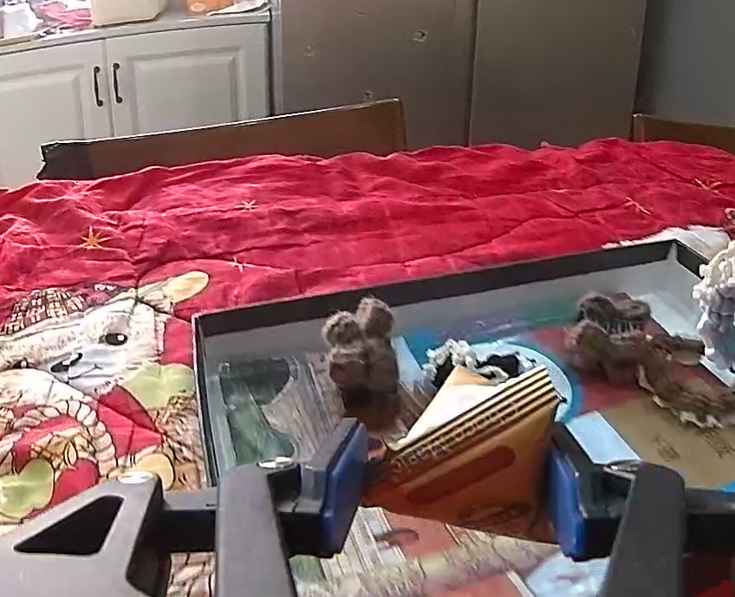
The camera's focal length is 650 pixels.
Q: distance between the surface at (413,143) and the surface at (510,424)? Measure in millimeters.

The distance is about 1396 mm.

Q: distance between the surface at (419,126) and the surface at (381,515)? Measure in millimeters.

The distance is about 1304 mm.

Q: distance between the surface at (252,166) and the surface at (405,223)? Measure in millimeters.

The distance is about 173 mm.

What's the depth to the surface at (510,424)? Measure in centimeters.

Somewhere near 13.5 cm.

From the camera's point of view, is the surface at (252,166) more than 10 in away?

Yes.

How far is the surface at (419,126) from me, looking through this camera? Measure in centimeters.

146.3 cm or so.

